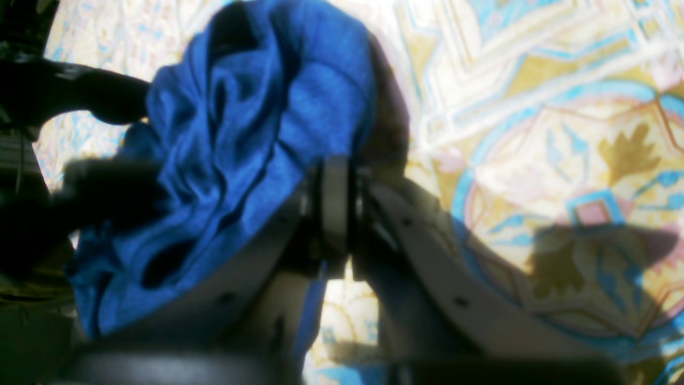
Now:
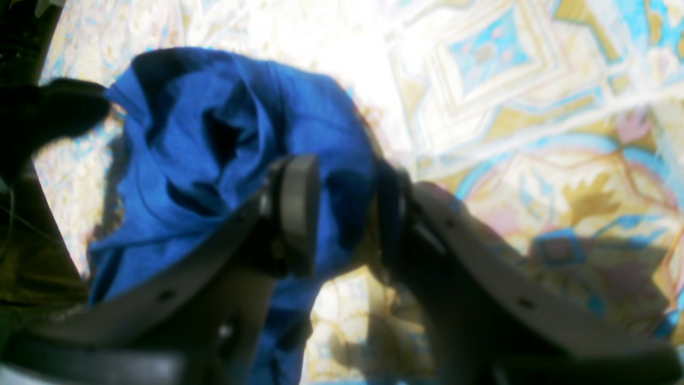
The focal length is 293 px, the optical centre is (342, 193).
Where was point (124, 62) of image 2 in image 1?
[118, 43]
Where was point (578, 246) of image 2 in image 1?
[617, 208]
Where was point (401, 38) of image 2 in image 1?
out of view
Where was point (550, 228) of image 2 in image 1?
[583, 190]
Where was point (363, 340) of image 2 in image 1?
[371, 322]
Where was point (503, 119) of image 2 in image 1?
[526, 70]
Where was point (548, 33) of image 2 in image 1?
out of view
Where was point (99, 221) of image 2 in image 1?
hidden
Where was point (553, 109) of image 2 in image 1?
[586, 54]
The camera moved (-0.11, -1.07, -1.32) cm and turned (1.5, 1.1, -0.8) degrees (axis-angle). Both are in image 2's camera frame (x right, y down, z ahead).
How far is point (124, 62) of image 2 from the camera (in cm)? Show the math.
Same point in image 1: (118, 43)
Lens distortion: small
Without the rotation = (118, 43) rotated by (-1.5, -1.1, 0.8) degrees = (114, 47)
Parallax in y = 47 − 62 = -15 px
Pixels from centre = 47 − 193 = -146 px
Depth = (focal length × move down − pixels from centre × move ahead) ÷ parallax = (293 × (-1.07) − (-146) × (-1.32)) ÷ (-15) = (-313.51 − 192.72) ÷ (-15) = -506.23 ÷ (-15) = 33.7 cm
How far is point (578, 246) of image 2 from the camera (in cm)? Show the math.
Same point in image 1: (617, 208)
Lens distortion: small
Without the rotation = (617, 208) rotated by (-1.5, -1.1, 0.8) degrees = (607, 219)
Parallax in x = 607 − 578 = 29 px
Pixels from centre = 607 − 342 = 265 px
Depth = (focal length × move right − pixels from centre × move ahead) ÷ parallax = (293 × (-0.11) − 265 × (-1.32)) ÷ 29 = (-32.23 − (-349.8)) ÷ 29 = 317.57 ÷ 29 = 11.0 cm
